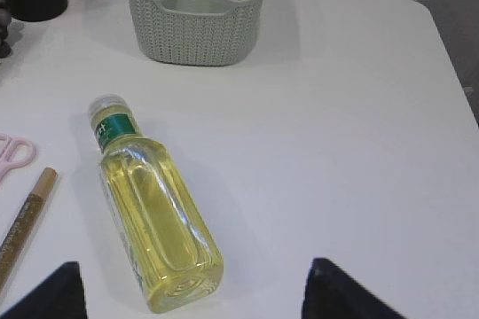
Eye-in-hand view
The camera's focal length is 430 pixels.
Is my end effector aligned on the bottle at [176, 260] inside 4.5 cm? no
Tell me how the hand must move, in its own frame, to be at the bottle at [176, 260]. 0.9 cm left; 10.4 cm down; 15.6 cm forward
